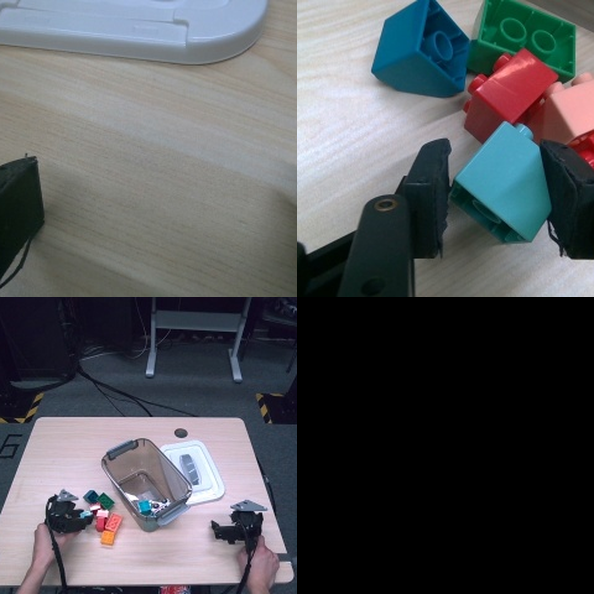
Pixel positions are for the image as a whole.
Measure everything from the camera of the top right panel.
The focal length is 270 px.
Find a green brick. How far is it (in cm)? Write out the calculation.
Location: (522, 37)
Opposite edges: (474, 34), (574, 44)
Apparent size = sqrt((574 - 474)**2 + (44 - 34)**2) = 100 px
True size ~ 4.8 cm
Depth = focal length * true size / apparent size = 270 * 4.8 / 100 = 13.0 cm
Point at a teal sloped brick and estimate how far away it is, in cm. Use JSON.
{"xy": [504, 182], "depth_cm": 8.4}
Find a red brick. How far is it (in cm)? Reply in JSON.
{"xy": [509, 93], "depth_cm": 10.4}
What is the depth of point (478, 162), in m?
0.08
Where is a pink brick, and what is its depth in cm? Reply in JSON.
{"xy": [581, 108], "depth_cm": 10.5}
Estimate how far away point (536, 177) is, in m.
0.09
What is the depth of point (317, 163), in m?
0.11
